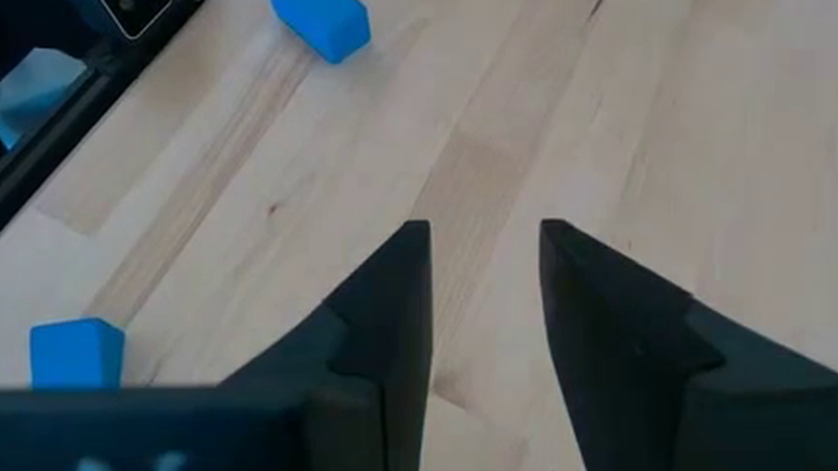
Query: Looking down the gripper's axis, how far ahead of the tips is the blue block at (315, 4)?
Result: around 27.3cm
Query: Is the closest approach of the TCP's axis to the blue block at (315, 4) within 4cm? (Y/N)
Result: N
